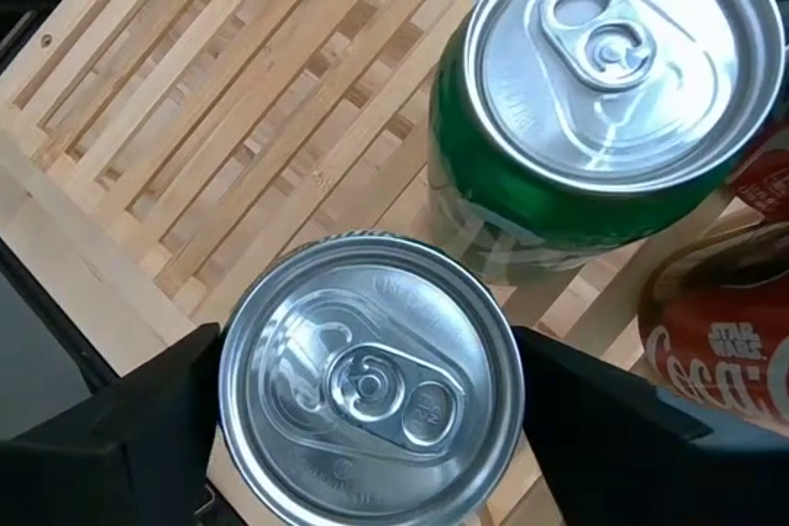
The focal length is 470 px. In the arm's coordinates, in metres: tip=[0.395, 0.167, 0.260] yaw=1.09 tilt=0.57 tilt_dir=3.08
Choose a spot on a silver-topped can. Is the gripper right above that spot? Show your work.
Silver-topped can: pixel (367, 371)
Spot straight below the gripper: (377, 343)
Gap right in the picture ≈ 0.002 m
Gap up in the picture ≈ -0.004 m
Picture right, in the arm's axes = (cos(yaw), sin(yaw)) = (cos(1.09), sin(1.09)) = (0.462, 0.887)
Picture up, in the arm's axes = (-sin(yaw), cos(yaw)) = (-0.887, 0.462)
Move = gap right * picture right + gap up * picture up = 0.002 * (0.462, 0.887) + (-0.004) * (-0.887, 0.462) = (0.004, 0.000) m
Target = tip + move = (0.395, 0.167) + (0.004, 0.000) = (0.399, 0.167) m
Distance to move = sqrt(0.004^2 + 0.000^2) = 0.004 m
Lined up (within 0.02 m)? 0.004 < 0.02, so yes
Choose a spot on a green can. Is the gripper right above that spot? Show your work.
Green can: pixel (586, 133)
Spot straight below the gripper: (377, 343)
Gap right in the picture ≈ 0.042 m
Gap up in the picture ≈ 0.038 m
Picture right, in the arm's axes = (cos(yaw), sin(yaw)) = (cos(1.09), sin(1.09)) = (0.462, 0.887)
Picture up, in the arm's axes = (-sin(yaw), cos(yaw)) = (-0.887, 0.462)
Move = gap right * picture right + gap up * picture up = 0.042 * (0.462, 0.887) + 0.038 * (-0.887, 0.462) = (-0.014, 0.055) m
Target = tip + move = (0.395, 0.167) + (-0.014, 0.055) = (0.381, 0.222) m
Distance to move = sqrt((-0.014)^2 + 0.055^2) = 0.057 m
Lined up (within 0.02 m)? 0.057 >= 0.02, so no
